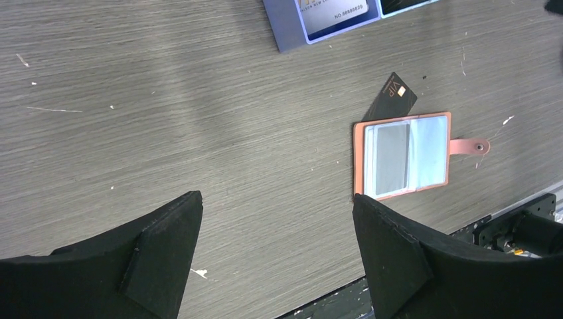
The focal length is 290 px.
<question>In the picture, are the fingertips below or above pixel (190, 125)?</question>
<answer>below</answer>
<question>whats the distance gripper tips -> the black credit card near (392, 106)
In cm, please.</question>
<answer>26.7 cm</answer>
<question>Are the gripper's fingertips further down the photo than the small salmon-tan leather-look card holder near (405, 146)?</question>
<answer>yes</answer>
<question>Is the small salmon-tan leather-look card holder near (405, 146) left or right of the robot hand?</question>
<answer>right</answer>
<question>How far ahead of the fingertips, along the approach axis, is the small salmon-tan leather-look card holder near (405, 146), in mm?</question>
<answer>169 mm</answer>
